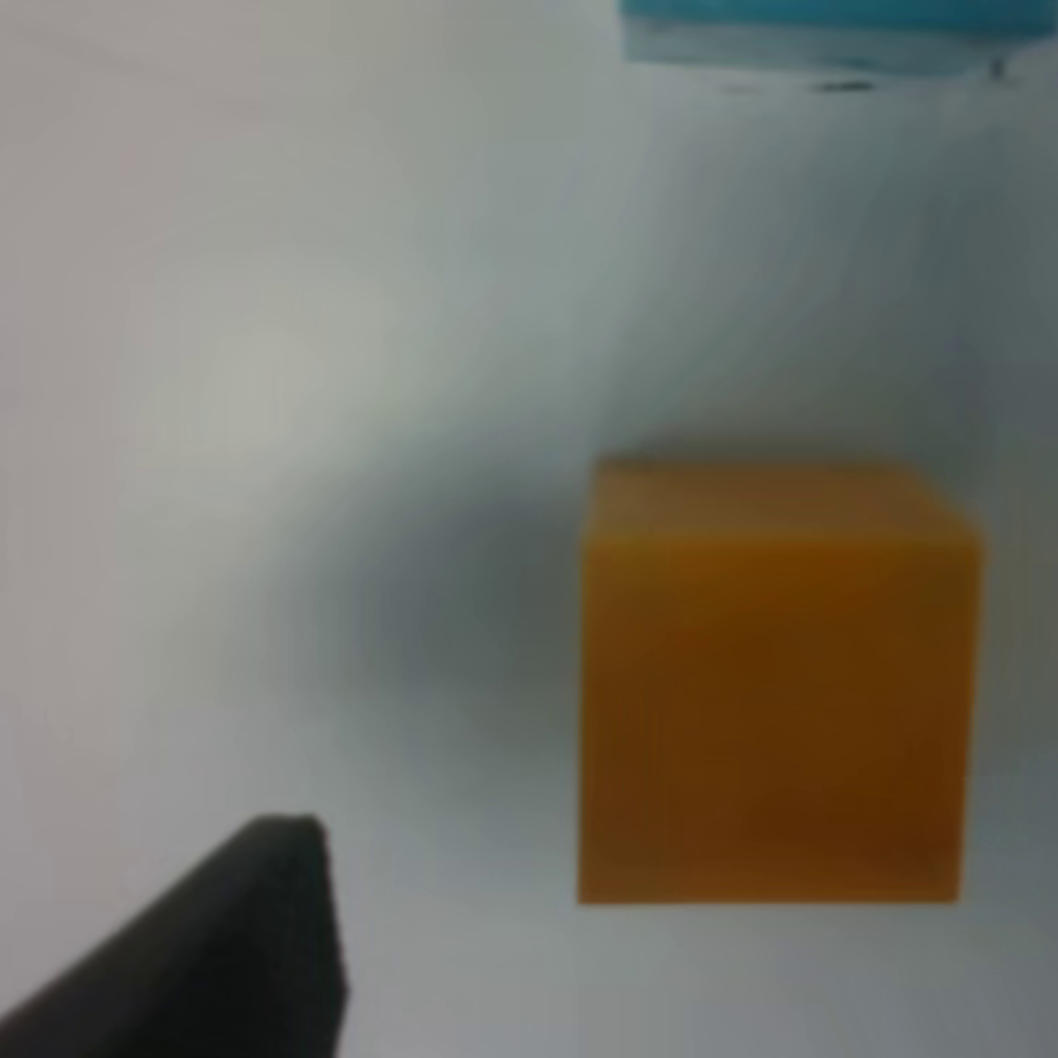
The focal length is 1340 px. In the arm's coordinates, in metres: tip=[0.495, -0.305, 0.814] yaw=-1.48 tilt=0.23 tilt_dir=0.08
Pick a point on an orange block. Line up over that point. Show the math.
Orange block: at (783, 611)
Where the gripper would land: (707, 809)
Error right in the picture: about 0.007 m
Error up in the picture: about 0.020 m
Picture right, in the arm's axes = (cos(yaw), sin(yaw)) = (cos(-1.48), sin(-1.48)) = (0.091, -0.996)
Picture up, in the arm's axes = (-sin(yaw), cos(yaw)) = (0.996, 0.091)
Move = error right * picture right + error up * picture up = 0.007 * (0.091, -0.996) + 0.020 * (0.996, 0.091) = (0.021, -0.005) m
New position = tip + move = (0.495, -0.305) + (0.021, -0.005) = (0.516, -0.310) m
Length of the move = sqrt(0.021^2 + (-0.005)^2) = 0.022 m
Already lined up (within 0.02 m)? 0.022 >= 0.02, so no
